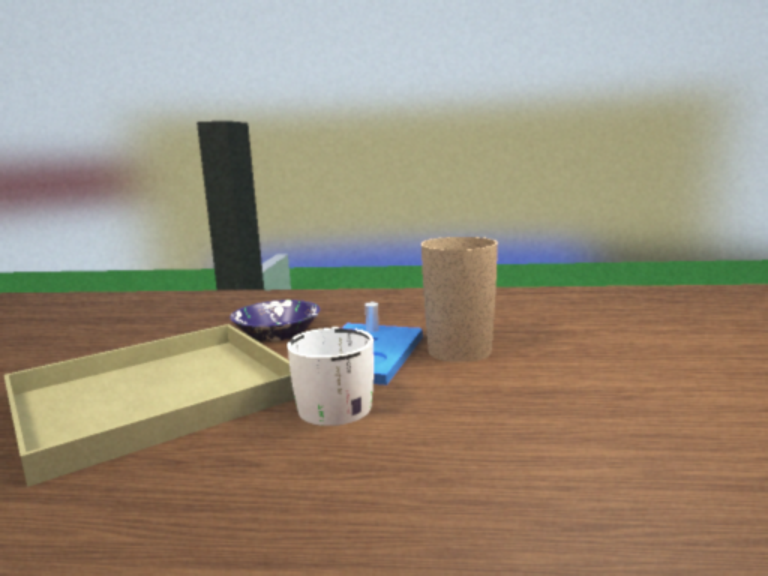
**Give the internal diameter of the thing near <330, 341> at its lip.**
7.2 centimeters

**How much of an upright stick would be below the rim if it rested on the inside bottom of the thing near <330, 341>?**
6.0 centimeters

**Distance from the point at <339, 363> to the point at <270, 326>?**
23.1 centimeters

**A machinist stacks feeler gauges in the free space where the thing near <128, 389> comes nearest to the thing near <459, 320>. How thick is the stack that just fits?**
15.4 centimeters

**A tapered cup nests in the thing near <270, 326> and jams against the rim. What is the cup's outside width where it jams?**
10.5 centimeters

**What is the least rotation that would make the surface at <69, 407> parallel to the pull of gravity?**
90°

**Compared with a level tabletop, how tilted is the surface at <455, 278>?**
88°

